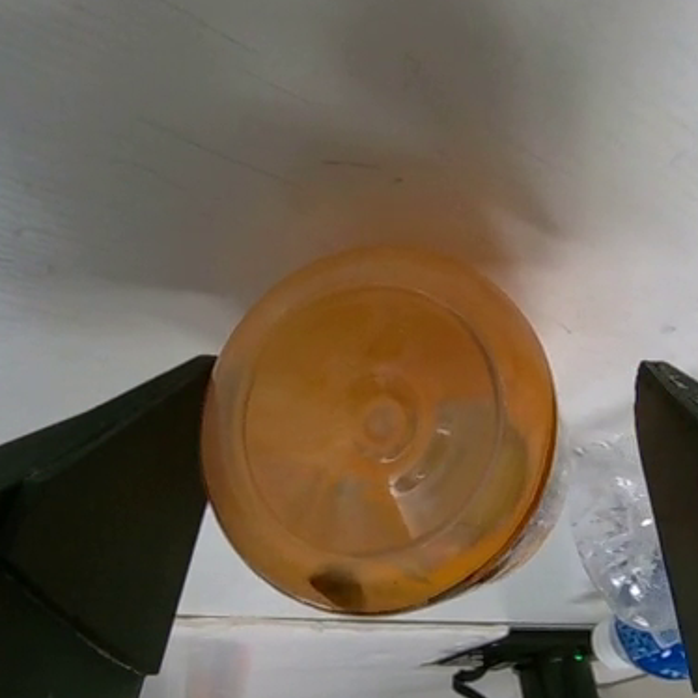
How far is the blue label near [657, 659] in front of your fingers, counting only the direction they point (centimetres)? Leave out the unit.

1.8

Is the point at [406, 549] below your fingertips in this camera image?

yes

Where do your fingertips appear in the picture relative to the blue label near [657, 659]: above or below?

above

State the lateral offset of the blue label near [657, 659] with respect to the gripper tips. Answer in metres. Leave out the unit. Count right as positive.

0.119

